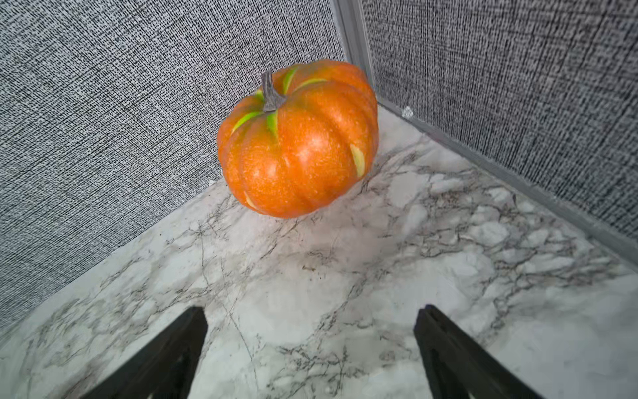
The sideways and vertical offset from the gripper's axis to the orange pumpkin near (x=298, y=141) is 1.4 centimeters to the left and 3.3 centimeters up.
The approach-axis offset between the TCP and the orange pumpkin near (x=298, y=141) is 15.3 centimeters.
